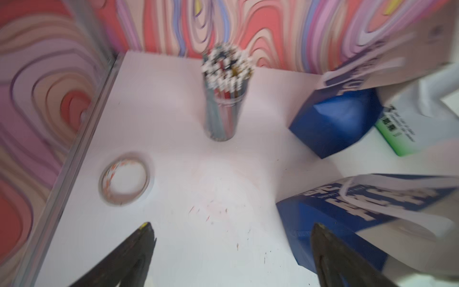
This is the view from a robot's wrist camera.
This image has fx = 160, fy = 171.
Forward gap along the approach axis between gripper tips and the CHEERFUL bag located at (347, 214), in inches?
Still 2.9 in.
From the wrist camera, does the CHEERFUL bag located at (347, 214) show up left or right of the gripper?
The CHEERFUL bag located at (347, 214)? right.
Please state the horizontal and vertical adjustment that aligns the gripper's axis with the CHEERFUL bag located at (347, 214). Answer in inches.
Go 5.6 in right and 2.9 in down.
